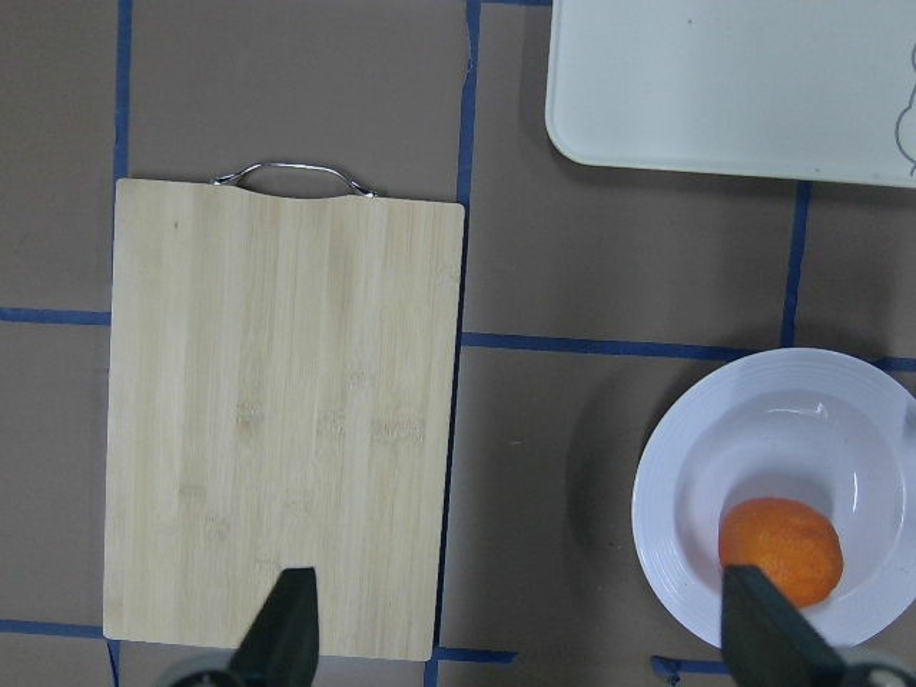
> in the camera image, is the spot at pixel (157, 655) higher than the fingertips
Nope
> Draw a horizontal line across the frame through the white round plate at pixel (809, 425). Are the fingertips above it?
Nope
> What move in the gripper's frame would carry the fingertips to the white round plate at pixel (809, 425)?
Right 0.236 m / down 0.036 m / forward 0.319 m
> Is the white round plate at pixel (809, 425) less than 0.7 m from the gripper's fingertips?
Yep
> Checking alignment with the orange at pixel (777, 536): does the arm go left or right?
Right
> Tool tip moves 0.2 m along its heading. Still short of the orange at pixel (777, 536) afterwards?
Yep
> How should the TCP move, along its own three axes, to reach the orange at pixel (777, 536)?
Right 0.191 m / down 0.096 m / forward 0.262 m
